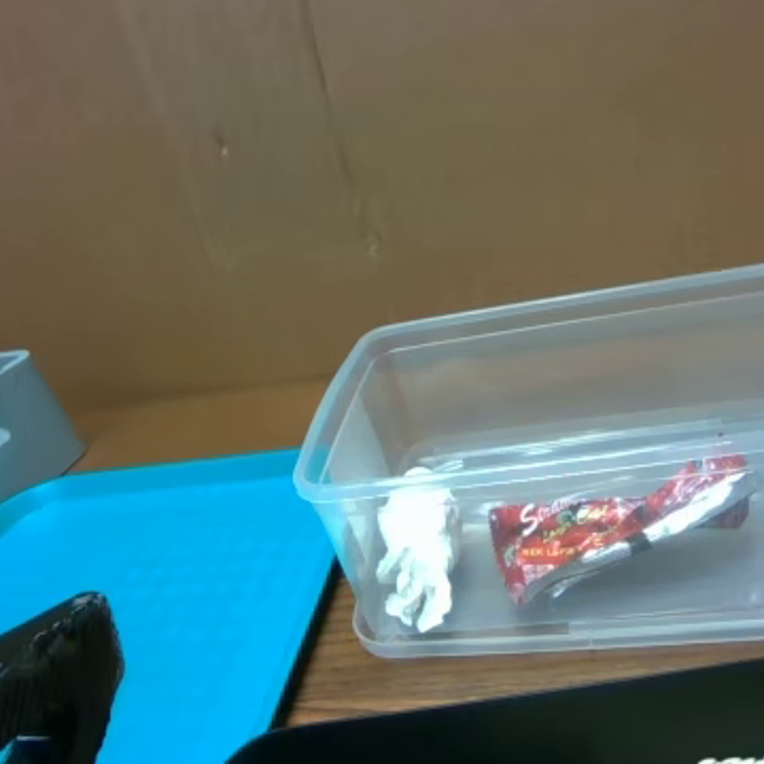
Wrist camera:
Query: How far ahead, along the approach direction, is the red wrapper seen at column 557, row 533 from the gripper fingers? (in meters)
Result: 0.17 meters
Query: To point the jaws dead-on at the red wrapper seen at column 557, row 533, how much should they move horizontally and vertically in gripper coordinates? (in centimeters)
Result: 5 centimeters to the right / 12 centimeters down
